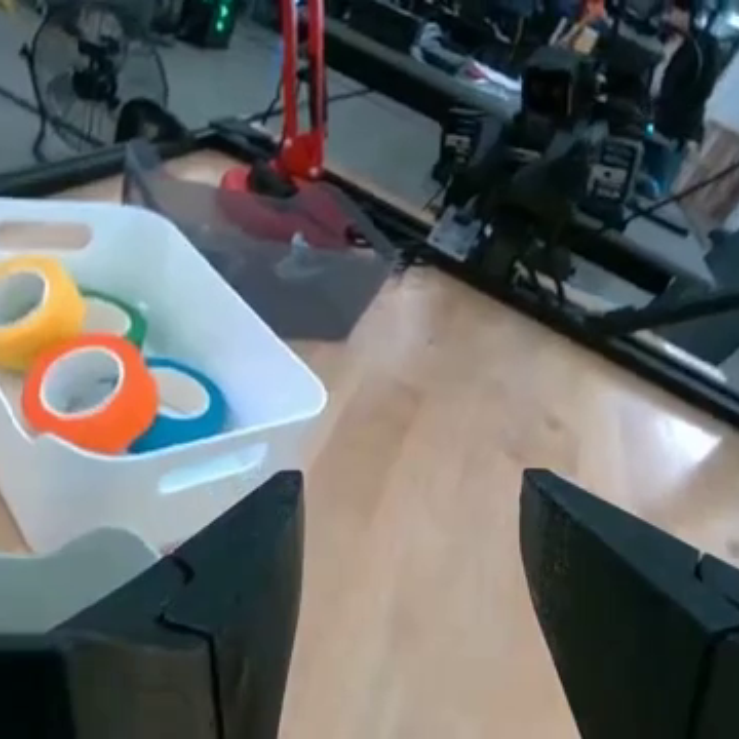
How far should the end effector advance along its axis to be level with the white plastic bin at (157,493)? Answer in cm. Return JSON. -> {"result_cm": 15}
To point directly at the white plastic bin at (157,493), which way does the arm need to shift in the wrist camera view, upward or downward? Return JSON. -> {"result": "down"}
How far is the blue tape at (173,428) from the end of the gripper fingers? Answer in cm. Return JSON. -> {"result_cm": 26}
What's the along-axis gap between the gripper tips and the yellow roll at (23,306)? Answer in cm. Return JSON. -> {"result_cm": 26}
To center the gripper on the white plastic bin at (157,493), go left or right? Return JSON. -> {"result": "left"}
